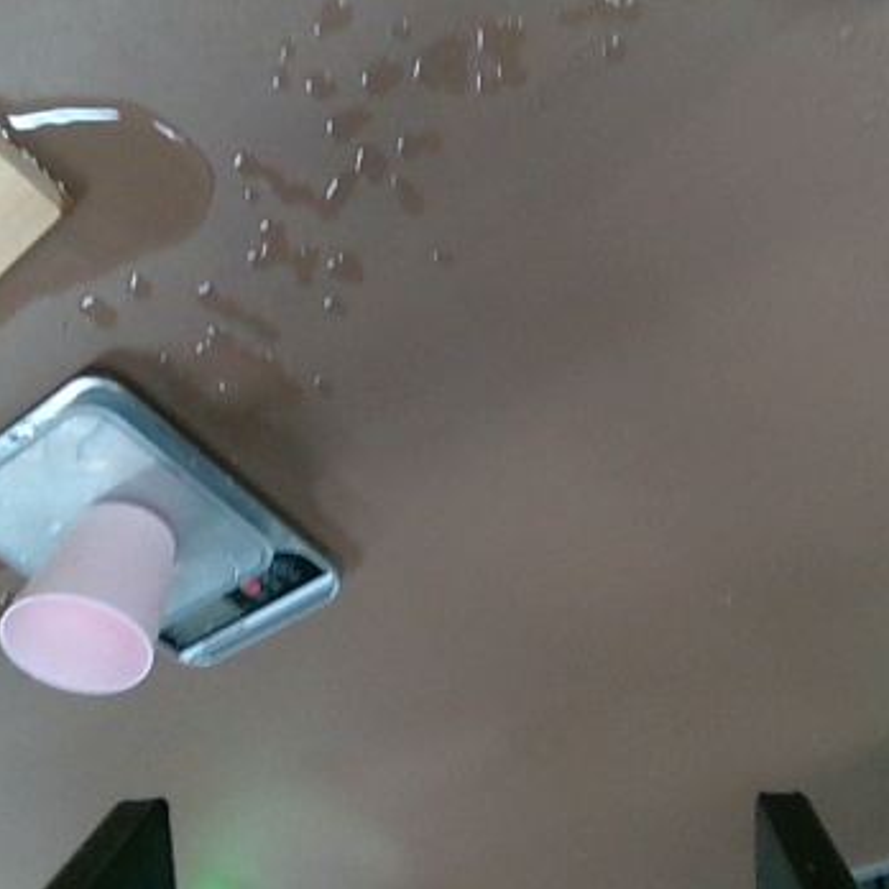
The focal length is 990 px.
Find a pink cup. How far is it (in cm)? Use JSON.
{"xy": [80, 629], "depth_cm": 50.1}
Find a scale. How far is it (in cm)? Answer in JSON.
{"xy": [93, 445], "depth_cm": 53.5}
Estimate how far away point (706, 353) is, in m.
0.532
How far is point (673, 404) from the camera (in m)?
0.554
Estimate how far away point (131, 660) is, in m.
0.514
